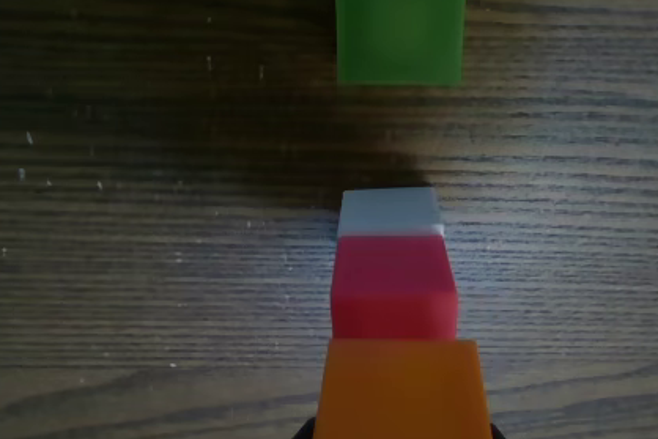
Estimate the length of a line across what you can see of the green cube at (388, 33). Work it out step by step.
Physical size ~ 2.5 cm
Edges: (337, 33), (462, 33)
Size in the image = 462 - 337 = 125 px
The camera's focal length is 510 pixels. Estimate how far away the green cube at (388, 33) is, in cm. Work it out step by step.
Depth = focal length * physical size / size in the image = 510 * 2.5 / 125 = 10.2 cm
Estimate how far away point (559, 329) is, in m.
0.172
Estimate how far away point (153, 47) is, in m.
0.125
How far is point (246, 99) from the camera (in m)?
0.132
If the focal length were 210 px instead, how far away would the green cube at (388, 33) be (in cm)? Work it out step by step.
Depth = focal length * physical size / size in the image = 210 * 2.5 / 125 = 4.2 cm
